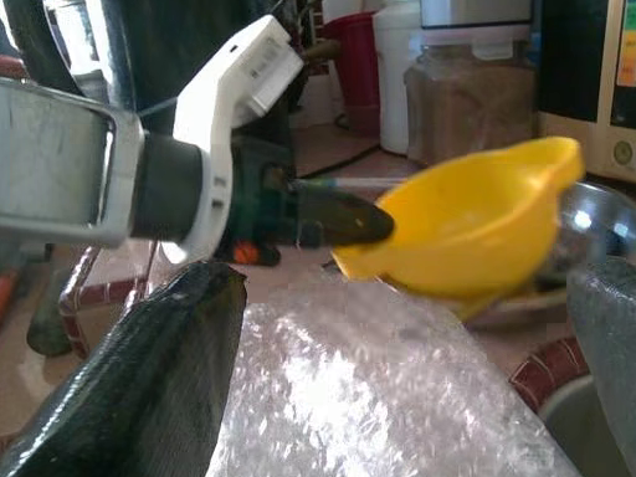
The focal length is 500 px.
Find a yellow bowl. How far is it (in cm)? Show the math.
Location: (471, 257)
Edge pixels: (336, 257), (556, 208)
Size in the image = √((556 - 336)² + (257 - 208)²) = 225 px
Actual size ≈ 11.4 cm
Depth = focal length × actual size / size in the image = 500 × 11.4 / 225 = 25.3 cm
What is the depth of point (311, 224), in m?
0.239
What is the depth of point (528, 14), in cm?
48.8
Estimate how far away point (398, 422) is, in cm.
15.2
